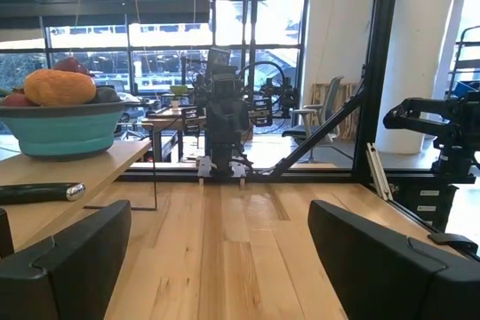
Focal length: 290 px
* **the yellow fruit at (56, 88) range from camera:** 0.373 m
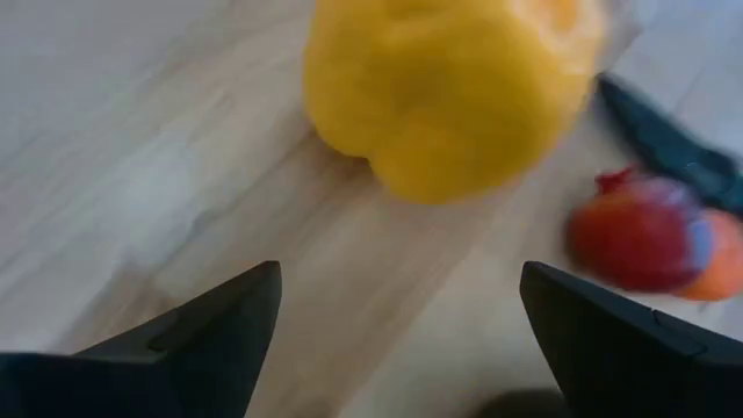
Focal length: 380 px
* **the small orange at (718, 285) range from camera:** 0.159 m
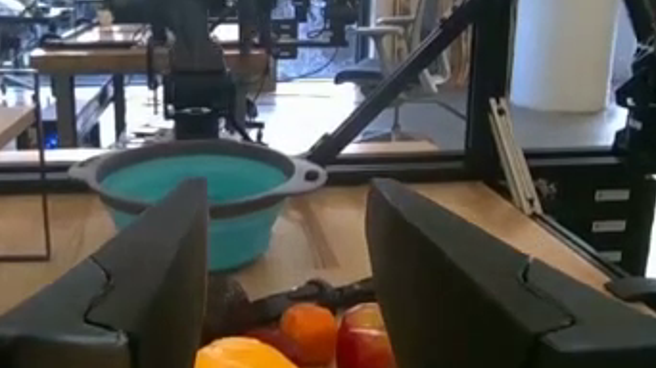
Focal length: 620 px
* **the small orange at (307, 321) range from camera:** 0.421 m
